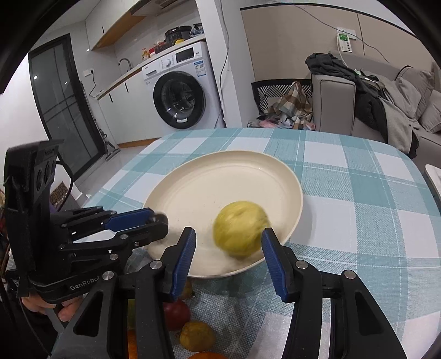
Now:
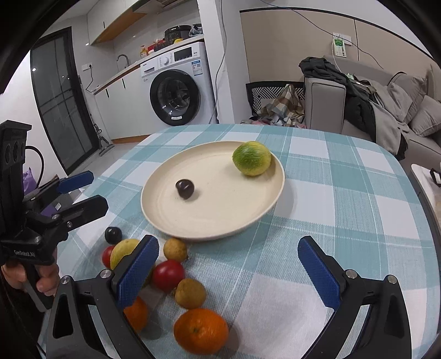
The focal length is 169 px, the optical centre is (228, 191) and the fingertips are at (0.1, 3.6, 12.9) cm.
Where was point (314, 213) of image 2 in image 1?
[334, 237]
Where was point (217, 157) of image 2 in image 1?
[225, 169]
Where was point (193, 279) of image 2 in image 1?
[198, 320]
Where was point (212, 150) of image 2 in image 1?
[219, 160]
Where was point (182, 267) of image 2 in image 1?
[186, 305]
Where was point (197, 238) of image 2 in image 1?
[203, 277]
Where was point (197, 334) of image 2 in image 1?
out of view
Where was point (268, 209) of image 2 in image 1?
[288, 237]
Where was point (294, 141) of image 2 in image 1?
[308, 147]
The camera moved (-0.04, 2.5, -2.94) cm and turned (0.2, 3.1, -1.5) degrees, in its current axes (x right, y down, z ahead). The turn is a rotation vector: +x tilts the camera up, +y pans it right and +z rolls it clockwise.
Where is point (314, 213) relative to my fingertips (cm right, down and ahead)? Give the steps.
In image 1: (334, 237)
Lens distortion: too large to triangulate
Depth ≈ 18.0 cm
Right of the camera ≈ 10.1 cm
Down from the camera ≈ 2.6 cm
From the fingertips = (right, down, depth) − fingertips = (10.1, 2.6, 18.0) − (0.1, 3.6, 12.9) = (10.0, -1.0, 5.1) cm
Between the fingers? no
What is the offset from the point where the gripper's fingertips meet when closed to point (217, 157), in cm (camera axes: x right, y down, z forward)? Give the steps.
In image 1: (225, 169)
Lens distortion: small
Corrected for the turn = (225, 169) rotated by (-0.2, -3.1, 1.5) degrees = (216, 169)
Shift in y = 169 − 157 = 12 px
Pixels from centre = 169 − 191 = -22 px
Depth = (focal length × move down − pixels from centre × move ahead) / shift = (169 × 2.5 − (-22) × (-2.94)) / 12 = (422.5 − 64.68) / 12 = 357.82 / 12 = 29.8 cm
Right of the camera = (x − centre x) × depth / focal length = (217 − 228) × 29.8 / 169 = -1.9 cm
Down from the camera = (y − centre y) × depth / focal length = (157 − 191) × 29.8 / 169 = -6.0 cm
From the fingertips = (right, down, depth) − fingertips = (-1.9, -6.0, 29.8) − (0.1, 3.6, 12.9) = (-2.0, -9.6, 16.9) cm
Between the fingers? no
